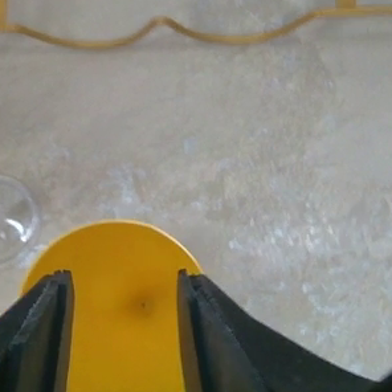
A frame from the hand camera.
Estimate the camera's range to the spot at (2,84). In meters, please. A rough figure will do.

0.42 meters

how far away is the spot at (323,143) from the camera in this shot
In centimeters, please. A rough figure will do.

40 centimeters

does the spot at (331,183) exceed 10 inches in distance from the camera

yep

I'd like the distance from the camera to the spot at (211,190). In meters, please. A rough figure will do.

0.40 meters

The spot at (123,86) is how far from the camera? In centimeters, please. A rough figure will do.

41 centimeters

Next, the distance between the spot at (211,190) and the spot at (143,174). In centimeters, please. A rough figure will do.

5 centimeters

